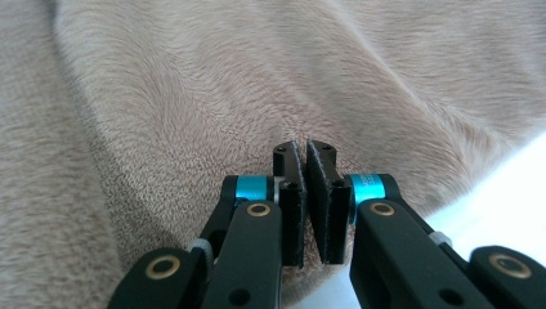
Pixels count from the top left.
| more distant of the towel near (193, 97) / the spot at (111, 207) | The towel near (193, 97) |
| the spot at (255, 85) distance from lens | 6.1 inches |
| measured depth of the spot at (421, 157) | 5.4 inches |
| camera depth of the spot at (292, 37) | 6.6 inches |
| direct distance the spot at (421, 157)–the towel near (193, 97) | 4.9 inches |
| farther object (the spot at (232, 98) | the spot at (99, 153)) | The spot at (232, 98) |
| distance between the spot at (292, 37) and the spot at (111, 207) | 5.2 inches |
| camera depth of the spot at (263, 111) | 5.9 inches |
